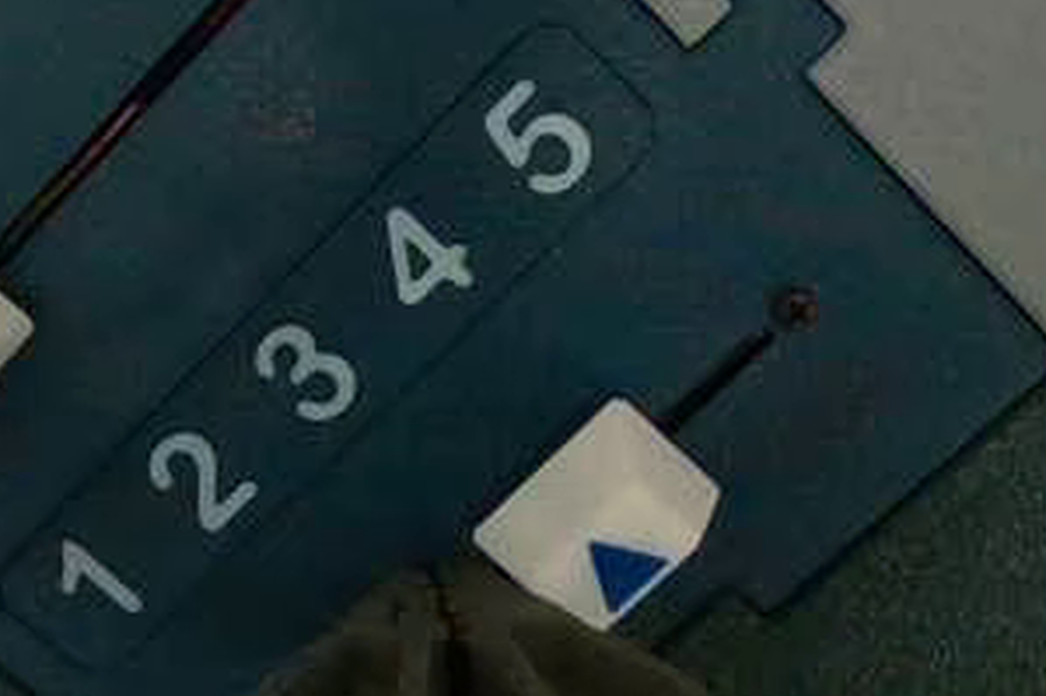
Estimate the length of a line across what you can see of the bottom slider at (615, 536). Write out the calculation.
Real size ≈ 1.5 cm
Endpoints: (543, 465), (662, 583)
Size in the image = √((662 − 543)² + (583 − 465)²) = 168 px
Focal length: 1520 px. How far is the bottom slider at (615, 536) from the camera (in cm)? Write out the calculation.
Depth = focal length × real size ÷ size in the image = 1520 × 1.5 ÷ 168 = 13.6 cm
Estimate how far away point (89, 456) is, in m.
0.144
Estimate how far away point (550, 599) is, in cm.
13.3
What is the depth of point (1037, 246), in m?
0.136
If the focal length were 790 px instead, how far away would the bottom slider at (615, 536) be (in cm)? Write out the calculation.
Depth = focal length × real size ÷ size in the image = 790 × 1.5 ÷ 168 = 7.1 cm
